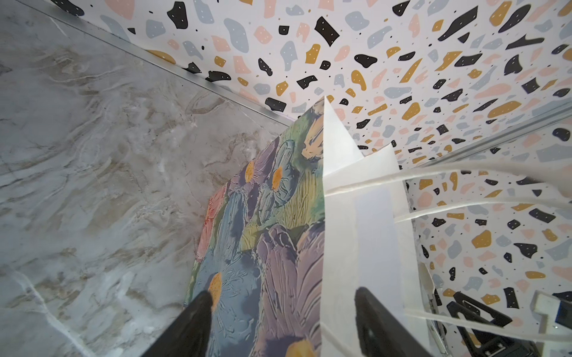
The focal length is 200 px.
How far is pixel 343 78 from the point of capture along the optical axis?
44.0 cm

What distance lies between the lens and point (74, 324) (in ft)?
0.722

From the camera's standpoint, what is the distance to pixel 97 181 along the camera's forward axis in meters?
0.270

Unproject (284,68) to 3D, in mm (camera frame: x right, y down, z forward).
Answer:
(3, -226, 408)

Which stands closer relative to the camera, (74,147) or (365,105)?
(74,147)

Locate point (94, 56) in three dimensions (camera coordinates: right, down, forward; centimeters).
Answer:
(-29.7, -19.2, 31.5)

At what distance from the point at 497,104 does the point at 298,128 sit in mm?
666

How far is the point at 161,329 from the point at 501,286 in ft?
2.844

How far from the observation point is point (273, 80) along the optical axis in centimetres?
43.3

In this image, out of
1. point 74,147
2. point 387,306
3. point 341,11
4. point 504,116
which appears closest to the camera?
point 387,306

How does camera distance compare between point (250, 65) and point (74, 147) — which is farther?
point (250, 65)

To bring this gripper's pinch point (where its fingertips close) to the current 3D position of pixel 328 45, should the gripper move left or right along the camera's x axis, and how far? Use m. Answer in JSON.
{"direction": "right", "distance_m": 0.085}

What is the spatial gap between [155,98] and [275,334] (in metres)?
0.390

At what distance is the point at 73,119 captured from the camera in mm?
276

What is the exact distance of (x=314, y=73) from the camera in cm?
42.5

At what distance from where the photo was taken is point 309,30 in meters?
0.348

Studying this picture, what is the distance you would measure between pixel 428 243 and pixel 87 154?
97.2 centimetres

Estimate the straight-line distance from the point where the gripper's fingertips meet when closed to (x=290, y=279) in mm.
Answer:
18

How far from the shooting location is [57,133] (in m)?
0.263

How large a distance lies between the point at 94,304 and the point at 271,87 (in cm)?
44.5

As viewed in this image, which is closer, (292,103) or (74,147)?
(74,147)

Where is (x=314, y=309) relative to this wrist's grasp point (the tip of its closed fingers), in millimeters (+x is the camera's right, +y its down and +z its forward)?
(15, 6, 2)

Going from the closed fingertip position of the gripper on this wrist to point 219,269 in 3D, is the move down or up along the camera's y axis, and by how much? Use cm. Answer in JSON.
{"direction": "down", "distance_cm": 3.2}

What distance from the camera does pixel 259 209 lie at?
0.175 metres

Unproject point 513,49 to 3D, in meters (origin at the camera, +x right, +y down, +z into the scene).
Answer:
(0.451, -0.252, 0.392)

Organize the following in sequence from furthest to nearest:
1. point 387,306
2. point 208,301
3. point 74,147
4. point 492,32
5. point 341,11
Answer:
point 492,32
point 341,11
point 74,147
point 387,306
point 208,301

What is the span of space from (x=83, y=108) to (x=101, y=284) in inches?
9.09
